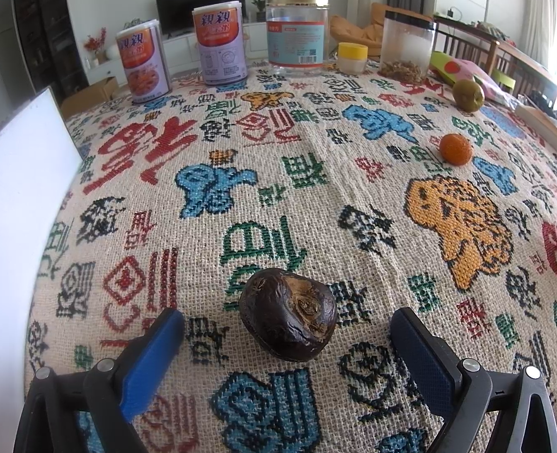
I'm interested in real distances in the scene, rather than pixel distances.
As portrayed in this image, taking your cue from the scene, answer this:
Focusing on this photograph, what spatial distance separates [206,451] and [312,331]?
0.233 ft

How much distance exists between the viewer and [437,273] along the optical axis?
0.391 ft

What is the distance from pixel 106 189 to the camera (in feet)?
0.592

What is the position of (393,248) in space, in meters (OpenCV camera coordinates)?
(0.064, 0.012, 0.132)

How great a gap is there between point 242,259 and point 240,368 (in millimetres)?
56

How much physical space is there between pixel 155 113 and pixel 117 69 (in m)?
2.661

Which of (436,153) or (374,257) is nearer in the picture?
(374,257)

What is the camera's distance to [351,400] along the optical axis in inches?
3.36

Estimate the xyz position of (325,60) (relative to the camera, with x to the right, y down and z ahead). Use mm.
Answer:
(64, -235, 302)

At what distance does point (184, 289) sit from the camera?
123 mm

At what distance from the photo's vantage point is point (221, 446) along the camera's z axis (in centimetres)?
7.4

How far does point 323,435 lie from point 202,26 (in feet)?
1.283

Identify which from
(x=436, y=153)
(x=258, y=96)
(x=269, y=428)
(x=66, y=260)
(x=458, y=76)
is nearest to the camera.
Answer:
(x=269, y=428)

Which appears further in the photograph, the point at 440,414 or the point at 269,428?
the point at 269,428

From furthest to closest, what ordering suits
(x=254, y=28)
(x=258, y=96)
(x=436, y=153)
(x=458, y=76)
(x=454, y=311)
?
(x=254, y=28) > (x=458, y=76) > (x=258, y=96) > (x=436, y=153) > (x=454, y=311)

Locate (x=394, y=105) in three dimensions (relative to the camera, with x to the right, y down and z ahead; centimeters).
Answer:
(13.5, -14.3, 25.4)

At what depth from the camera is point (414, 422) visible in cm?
7.3

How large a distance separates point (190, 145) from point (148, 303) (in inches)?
5.66

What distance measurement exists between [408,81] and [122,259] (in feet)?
1.410

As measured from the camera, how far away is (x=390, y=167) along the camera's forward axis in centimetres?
17.7

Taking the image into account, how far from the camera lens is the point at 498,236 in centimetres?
13.2

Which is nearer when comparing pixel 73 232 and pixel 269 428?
pixel 269 428

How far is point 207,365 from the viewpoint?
9.8cm
